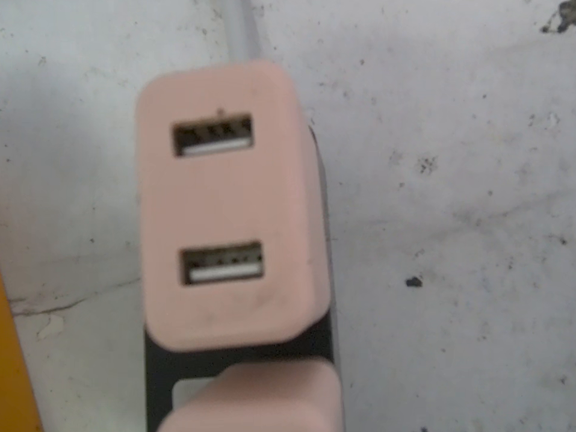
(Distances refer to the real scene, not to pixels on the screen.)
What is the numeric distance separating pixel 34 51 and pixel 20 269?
77 millimetres

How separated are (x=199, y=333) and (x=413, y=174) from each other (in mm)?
96

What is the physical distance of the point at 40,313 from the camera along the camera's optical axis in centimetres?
14.6

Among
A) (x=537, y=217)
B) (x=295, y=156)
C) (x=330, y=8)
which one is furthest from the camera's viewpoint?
(x=330, y=8)

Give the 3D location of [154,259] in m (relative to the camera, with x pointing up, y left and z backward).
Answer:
(-0.006, 0.019, -0.061)

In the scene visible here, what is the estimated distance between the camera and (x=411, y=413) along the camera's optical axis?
0.122m

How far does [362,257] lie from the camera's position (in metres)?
0.132

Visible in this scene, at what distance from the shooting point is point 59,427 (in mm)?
139

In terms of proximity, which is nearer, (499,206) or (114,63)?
(499,206)

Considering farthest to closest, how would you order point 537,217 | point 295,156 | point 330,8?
point 330,8 > point 537,217 > point 295,156

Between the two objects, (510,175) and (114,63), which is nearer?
(510,175)

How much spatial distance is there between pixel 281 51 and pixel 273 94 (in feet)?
0.303

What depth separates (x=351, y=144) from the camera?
0.451 ft

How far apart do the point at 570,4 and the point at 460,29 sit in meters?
0.037

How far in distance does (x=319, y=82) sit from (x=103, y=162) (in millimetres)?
82

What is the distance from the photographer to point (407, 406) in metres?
0.123

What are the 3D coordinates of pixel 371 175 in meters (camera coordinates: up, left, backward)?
(0.013, -0.028, -0.135)

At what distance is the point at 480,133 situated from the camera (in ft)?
0.431

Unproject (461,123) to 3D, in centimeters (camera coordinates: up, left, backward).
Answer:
(2.9, -5.8, -13.3)

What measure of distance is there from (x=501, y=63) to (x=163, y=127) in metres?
0.120

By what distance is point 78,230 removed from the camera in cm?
14.8

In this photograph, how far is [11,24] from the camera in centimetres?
16.5
